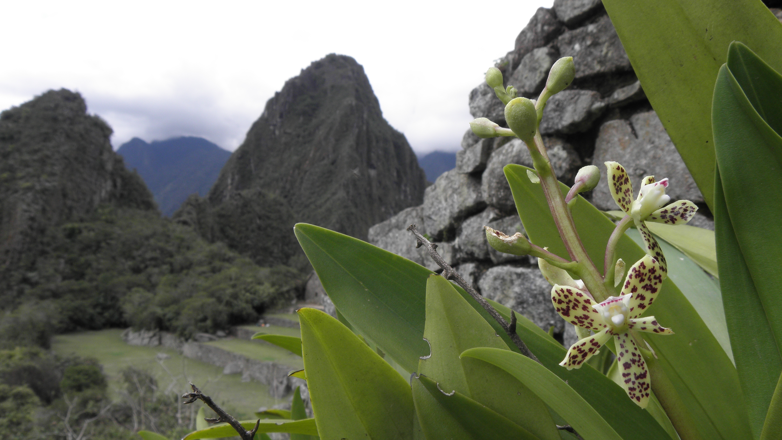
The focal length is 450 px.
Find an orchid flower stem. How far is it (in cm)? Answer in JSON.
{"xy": [566, 221], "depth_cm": 14.6}
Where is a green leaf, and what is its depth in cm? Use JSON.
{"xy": [370, 290], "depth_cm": 16.5}
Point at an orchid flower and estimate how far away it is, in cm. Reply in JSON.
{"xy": [615, 324], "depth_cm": 13.3}
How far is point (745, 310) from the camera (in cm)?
14.1
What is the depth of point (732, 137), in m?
0.14
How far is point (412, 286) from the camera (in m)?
0.16
